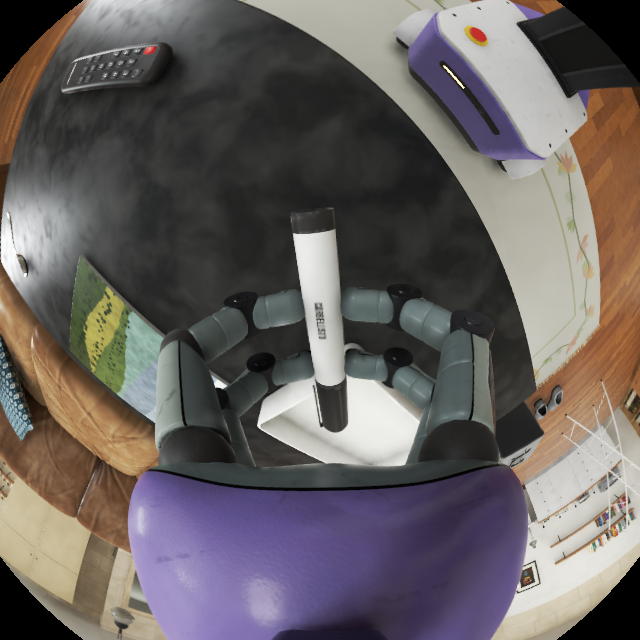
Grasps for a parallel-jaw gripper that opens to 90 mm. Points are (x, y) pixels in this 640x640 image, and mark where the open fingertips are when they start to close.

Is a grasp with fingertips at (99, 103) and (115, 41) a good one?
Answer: Yes

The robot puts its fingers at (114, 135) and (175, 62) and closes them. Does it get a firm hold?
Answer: No

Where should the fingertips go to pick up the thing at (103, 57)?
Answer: [[97, 99], [123, 43]]

